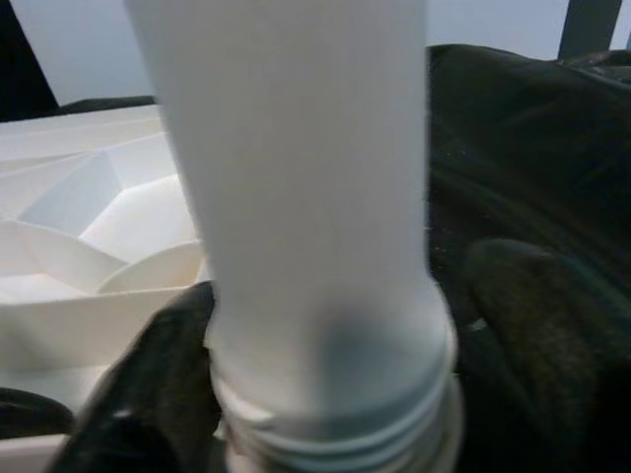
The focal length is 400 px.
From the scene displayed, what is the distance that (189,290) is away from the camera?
0.249ft

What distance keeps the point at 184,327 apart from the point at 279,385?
0.73 inches

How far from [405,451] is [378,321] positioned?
23mm

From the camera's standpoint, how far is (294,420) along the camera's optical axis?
63 mm

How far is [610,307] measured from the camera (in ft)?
0.211

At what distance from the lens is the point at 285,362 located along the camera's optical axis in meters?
0.063

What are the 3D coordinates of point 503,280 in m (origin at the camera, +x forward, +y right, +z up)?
(0.076, 0.036, -0.009)

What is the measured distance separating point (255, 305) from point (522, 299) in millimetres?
47

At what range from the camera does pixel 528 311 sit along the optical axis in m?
0.070

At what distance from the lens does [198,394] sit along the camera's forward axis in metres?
0.064

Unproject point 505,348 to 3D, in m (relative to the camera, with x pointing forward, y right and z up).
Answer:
(0.074, 0.036, -0.022)

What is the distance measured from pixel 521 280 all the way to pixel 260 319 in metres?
0.048

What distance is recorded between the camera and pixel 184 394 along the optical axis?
62 millimetres

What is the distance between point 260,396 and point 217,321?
0.015 meters

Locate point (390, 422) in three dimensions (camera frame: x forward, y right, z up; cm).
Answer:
(6.3, 1.2, -3.0)

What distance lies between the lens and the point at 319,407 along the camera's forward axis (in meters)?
0.062

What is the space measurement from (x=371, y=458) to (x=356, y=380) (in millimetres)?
14

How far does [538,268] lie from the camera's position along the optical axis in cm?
7.4
